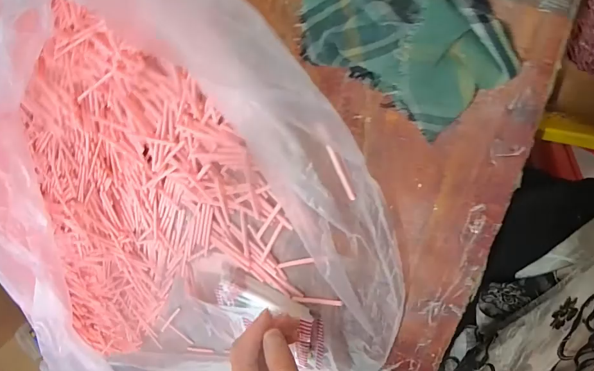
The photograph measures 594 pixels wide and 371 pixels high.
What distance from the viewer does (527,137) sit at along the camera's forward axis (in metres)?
0.21

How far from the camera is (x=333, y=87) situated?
268 millimetres

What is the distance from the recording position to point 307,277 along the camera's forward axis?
349mm

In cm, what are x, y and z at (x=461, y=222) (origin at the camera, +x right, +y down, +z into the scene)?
(11.3, 2.5, 25.4)

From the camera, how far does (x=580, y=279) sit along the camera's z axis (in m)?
0.24

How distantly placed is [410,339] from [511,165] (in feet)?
0.59

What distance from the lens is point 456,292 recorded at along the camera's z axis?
0.899 ft

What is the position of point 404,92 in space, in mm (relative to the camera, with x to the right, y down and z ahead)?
(63, -57, 228)

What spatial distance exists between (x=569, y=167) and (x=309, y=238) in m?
0.46

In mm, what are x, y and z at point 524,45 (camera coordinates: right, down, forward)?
(127, -86, 192)

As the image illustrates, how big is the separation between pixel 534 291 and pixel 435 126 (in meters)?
0.19

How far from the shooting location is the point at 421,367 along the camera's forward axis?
12.71 inches

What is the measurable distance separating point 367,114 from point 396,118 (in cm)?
2.1

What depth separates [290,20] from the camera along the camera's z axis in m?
0.27

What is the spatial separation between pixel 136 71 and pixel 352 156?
0.659ft

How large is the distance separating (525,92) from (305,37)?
149 millimetres

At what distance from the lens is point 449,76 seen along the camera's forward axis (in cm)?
21.1

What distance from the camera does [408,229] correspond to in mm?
275
